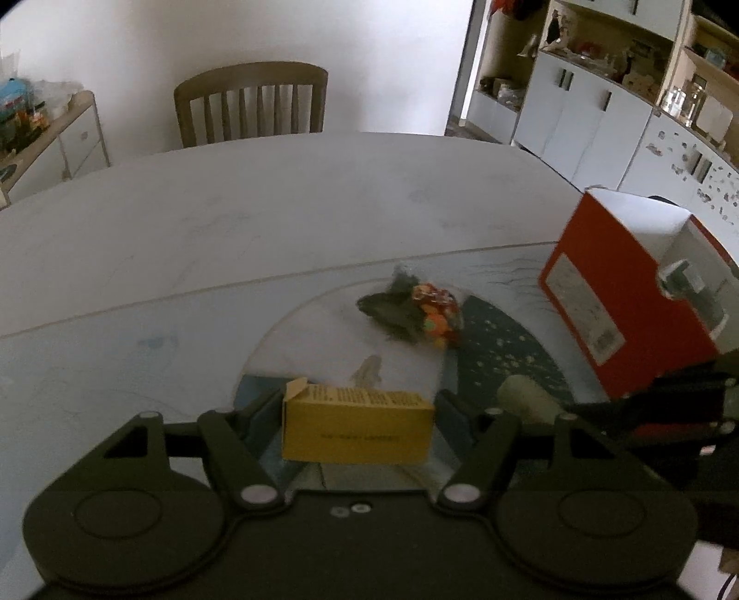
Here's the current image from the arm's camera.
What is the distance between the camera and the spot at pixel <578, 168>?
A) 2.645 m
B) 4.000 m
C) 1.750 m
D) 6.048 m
C
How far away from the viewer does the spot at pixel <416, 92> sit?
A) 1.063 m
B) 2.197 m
A
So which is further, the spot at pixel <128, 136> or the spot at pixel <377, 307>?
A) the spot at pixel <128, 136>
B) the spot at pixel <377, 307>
A
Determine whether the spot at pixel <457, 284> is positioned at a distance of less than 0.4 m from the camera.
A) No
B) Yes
B
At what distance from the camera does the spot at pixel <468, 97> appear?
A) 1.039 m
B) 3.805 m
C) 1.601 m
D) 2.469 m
D
